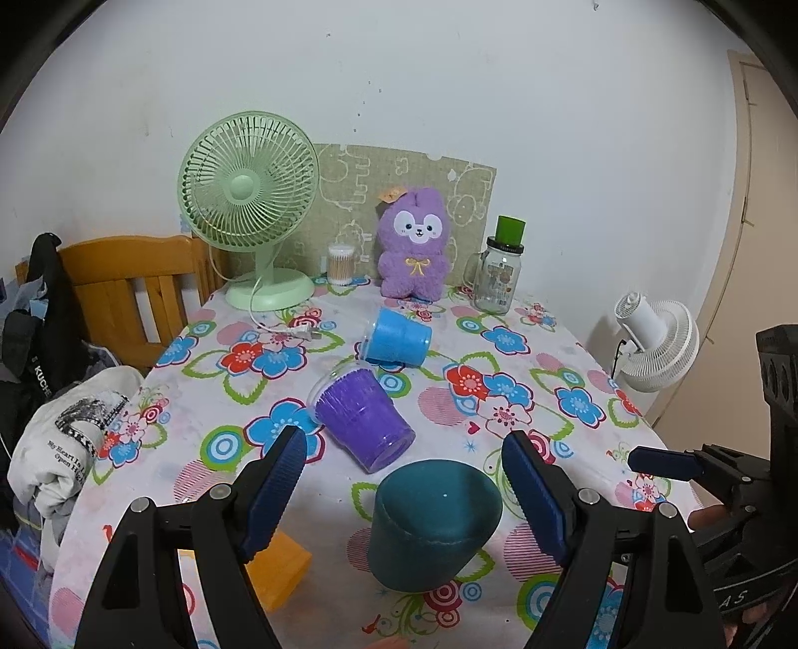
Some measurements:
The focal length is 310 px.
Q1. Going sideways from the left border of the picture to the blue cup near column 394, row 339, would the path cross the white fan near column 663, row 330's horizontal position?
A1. no

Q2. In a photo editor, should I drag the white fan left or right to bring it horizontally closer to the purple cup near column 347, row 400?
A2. left

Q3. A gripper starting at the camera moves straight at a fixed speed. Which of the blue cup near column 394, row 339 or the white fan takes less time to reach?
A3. the blue cup

